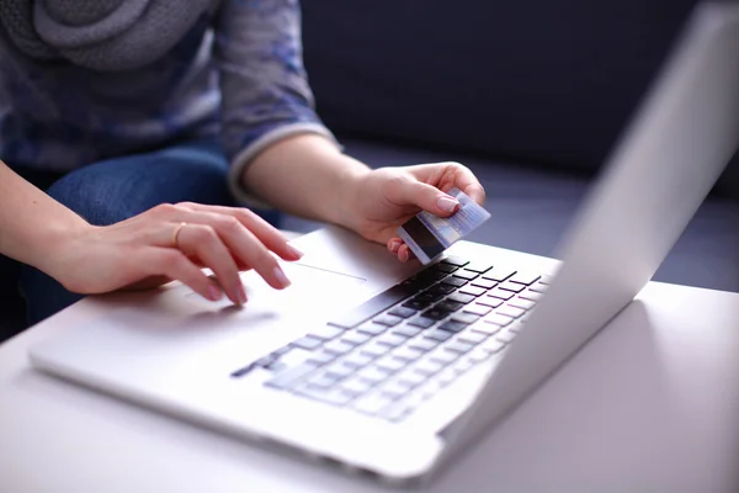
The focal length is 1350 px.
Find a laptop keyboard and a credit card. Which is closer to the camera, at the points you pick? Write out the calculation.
Laptop keyboard: at (407, 338), depth: about 91.3 cm
Credit card: at (441, 228), depth: about 106.3 cm
Compare the depths: 91.3 < 106.3
Closer: laptop keyboard
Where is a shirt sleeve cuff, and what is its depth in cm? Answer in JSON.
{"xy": [258, 149], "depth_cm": 137.4}
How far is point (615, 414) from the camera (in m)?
0.886
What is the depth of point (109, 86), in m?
1.425
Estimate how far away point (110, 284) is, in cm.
97.8
